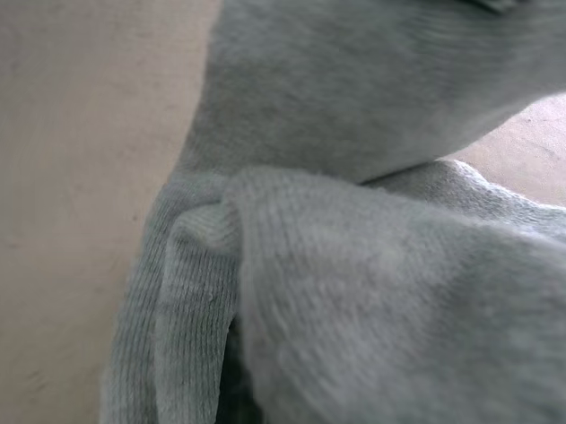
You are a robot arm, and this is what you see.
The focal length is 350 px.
How much distance separates the camera from the spot at 522,263 (cm)? No need to be exact.
8
I'd like the distance from the camera to the spot at 226,112. Use cm. No need to be exact.
10
How far does the spot at 460,56 lie from the point of view of this shot (cm)? No need to be exact.
8
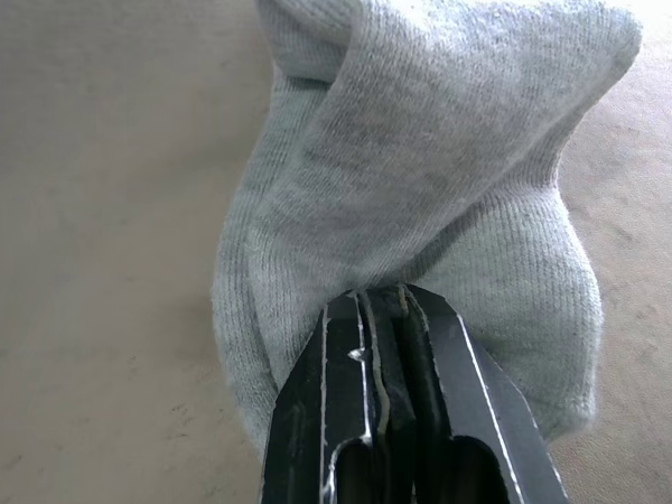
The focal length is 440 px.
How much distance separates the camera from the spot at 148,108 (cm)? No need to be exact.
12
I'd like the distance from the camera to the spot at 388,95. Use cm. No need to be exact.
7
How far does the spot at 62,418 lie from the point of view of this shot (cm)? No need to be exact.
9
